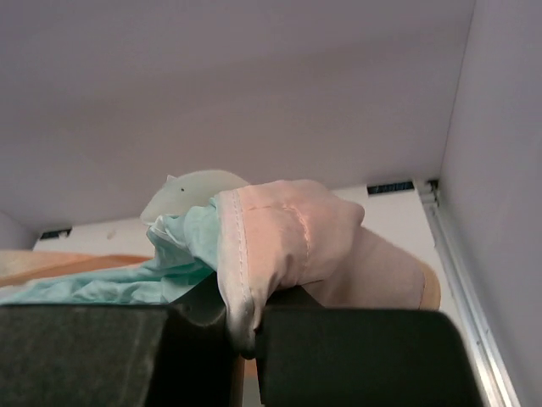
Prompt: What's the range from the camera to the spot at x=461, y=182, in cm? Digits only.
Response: 66.3

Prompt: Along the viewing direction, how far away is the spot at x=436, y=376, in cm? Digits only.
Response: 2.9

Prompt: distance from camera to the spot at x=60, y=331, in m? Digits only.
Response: 0.032

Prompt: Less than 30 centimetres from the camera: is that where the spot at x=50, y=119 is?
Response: Nope

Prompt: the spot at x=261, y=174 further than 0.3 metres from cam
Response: Yep

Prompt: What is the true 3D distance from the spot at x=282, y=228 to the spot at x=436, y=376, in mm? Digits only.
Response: 73

